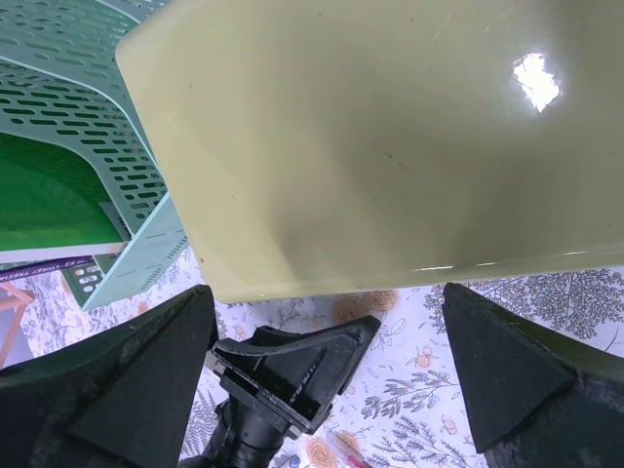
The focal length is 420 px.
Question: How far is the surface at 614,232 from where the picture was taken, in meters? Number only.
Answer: 0.127

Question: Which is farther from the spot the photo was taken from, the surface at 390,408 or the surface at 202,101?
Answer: surface at 390,408

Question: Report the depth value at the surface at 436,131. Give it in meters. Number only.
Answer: 0.146

